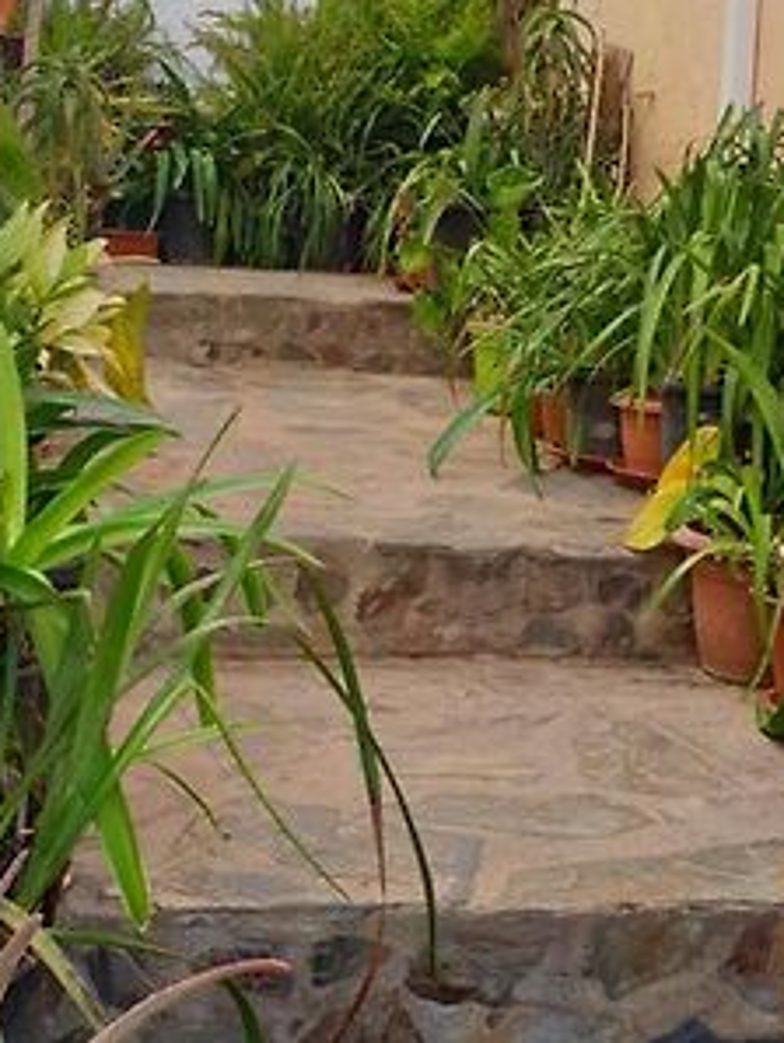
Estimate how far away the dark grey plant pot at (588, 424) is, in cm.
266.8
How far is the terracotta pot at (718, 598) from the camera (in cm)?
202.1
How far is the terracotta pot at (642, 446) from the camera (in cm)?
252.0
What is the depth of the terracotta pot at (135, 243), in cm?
434.8
